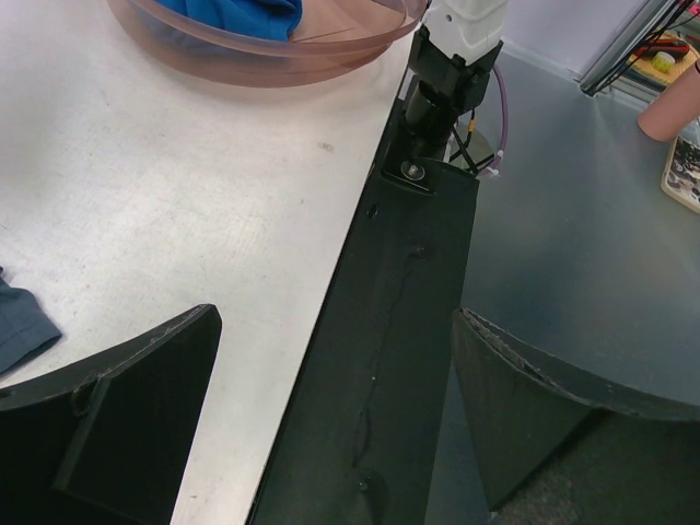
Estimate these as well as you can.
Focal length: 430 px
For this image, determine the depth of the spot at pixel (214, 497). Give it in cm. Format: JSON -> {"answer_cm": 31.9}
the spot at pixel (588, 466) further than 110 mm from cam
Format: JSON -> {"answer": false}
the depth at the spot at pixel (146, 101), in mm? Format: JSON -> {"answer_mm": 474}
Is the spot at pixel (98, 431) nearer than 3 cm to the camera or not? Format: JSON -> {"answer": false}
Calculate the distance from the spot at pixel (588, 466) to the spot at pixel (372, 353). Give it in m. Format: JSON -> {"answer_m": 0.344}
